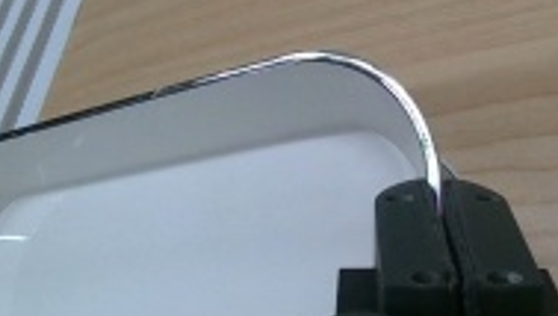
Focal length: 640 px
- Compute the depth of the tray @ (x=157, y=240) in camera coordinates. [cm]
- 18.1 cm.
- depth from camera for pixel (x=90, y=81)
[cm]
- 28.2 cm.
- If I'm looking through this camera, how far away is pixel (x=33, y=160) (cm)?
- 19.7 cm.
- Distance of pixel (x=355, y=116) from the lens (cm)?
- 15.8 cm.
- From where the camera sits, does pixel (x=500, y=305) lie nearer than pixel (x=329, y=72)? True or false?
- True.
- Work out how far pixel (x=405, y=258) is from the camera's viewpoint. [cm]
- 8.1 cm.
